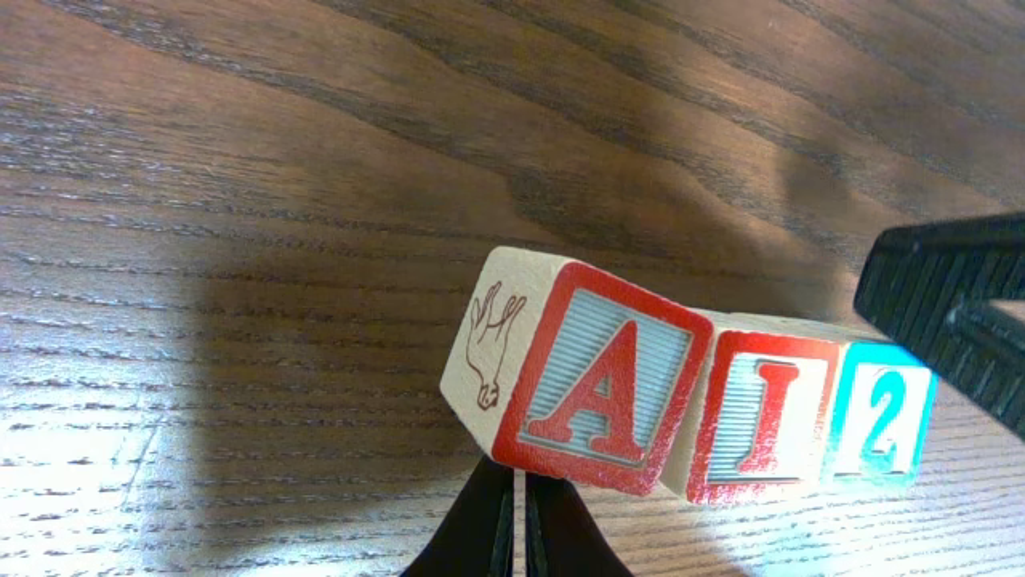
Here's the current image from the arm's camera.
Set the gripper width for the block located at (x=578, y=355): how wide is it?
3.9 cm

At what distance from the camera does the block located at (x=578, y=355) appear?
7.3 cm

